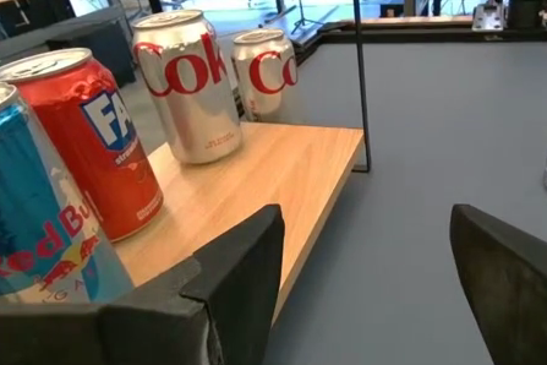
Straight-line distance, gripper fingertips to the wooden board at (286, 170) (mm)?
Answer: 225 millimetres.
The red can at (64, 82) - right of the hand or not? Yes or no?
Answer: No.
how far forward must the claw go to be level with the red can at (64, 82)
(in mm)
Answer: 131 millimetres.
Need the vertical delta between the gripper's pointing axis and the red can at (64, 82) in gripper coordinates. (in mm)
Answer: 18 millimetres up.
